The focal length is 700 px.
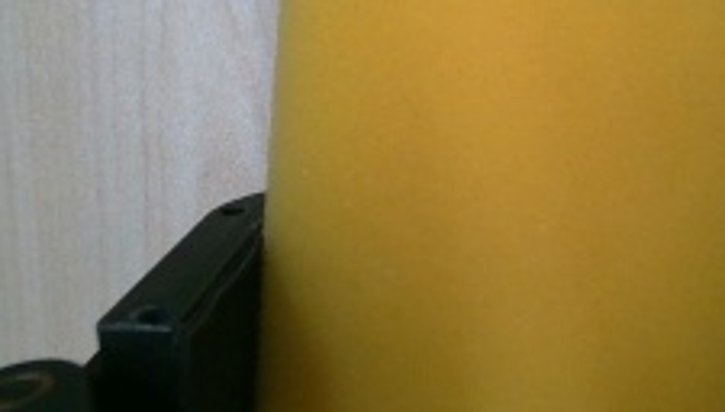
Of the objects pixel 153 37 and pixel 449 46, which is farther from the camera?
pixel 153 37

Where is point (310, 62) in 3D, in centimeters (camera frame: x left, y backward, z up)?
(0.5, -7.3, 1.5)

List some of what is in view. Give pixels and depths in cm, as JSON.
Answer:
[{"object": "sponge", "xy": [562, 117], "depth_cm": 6.7}]

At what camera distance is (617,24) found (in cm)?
6.6

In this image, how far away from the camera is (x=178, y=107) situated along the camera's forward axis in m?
0.14

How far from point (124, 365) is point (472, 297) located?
3.1cm

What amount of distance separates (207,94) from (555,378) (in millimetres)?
95

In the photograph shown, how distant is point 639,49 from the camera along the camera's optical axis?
0.216 ft

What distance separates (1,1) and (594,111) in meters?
0.13

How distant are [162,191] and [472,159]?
3.38 inches

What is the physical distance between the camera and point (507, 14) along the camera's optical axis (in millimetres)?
69

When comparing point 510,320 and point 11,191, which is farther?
point 11,191

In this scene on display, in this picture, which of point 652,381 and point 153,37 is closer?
point 652,381

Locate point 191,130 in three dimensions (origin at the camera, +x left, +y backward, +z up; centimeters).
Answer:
(3.2, -13.9, 1.5)

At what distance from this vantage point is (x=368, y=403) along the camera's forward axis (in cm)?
6.9

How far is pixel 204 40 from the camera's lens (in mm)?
139

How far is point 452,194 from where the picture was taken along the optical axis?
0.224ft

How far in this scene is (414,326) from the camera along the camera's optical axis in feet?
0.22
